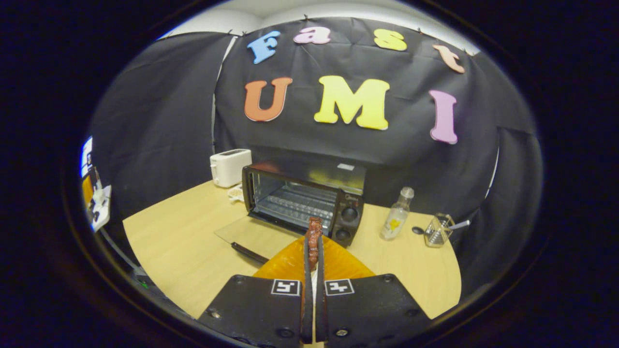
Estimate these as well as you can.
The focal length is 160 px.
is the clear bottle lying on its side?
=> No, the bottle is standing upright.
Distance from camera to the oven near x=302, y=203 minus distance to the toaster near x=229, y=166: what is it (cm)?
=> -10.8 cm
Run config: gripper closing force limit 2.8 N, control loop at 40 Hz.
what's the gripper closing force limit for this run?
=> The gripper closing force limit is 2.8 N.
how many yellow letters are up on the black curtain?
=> Two yellow letters.
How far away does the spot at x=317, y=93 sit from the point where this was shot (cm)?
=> 68.0 cm
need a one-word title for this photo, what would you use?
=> Countertop
